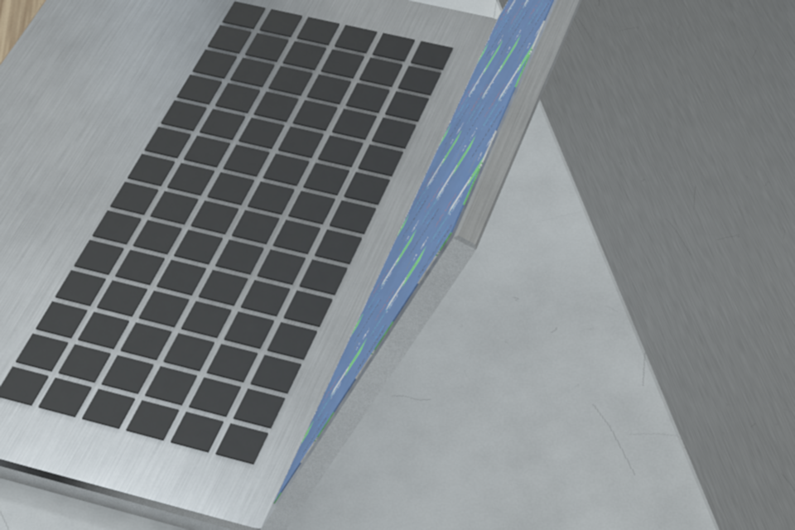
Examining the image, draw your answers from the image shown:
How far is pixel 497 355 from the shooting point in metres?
0.860

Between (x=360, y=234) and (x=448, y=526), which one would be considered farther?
(x=360, y=234)

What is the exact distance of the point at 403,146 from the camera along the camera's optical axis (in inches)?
36.50

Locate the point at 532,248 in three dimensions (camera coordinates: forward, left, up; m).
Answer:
(0.903, -0.059, 0.007)

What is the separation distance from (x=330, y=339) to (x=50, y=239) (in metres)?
0.135

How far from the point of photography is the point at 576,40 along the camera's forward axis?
2.259 m

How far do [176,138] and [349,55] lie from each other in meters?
0.096

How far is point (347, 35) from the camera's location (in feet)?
3.218

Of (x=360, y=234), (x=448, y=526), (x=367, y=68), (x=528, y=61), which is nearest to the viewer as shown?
(x=528, y=61)

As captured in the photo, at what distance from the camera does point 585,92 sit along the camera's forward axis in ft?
7.218

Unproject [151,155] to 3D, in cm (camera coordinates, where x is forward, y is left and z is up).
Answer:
(92.4, 11.0, 4.9)

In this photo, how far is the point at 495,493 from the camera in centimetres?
81.0

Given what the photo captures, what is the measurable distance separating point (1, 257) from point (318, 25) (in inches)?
7.96

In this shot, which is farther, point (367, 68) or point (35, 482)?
point (367, 68)

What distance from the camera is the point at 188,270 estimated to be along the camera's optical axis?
873 mm

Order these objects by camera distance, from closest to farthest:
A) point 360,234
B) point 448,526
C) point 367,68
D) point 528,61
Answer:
point 528,61 < point 448,526 < point 360,234 < point 367,68

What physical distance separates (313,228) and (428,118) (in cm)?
8.8

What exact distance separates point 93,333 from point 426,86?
0.681ft

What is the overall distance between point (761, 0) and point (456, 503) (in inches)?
62.92

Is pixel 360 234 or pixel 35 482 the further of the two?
pixel 360 234

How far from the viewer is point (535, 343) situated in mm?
865

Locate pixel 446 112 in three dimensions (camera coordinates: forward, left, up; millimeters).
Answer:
(944, -23, 70)

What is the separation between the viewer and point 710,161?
2.126 meters
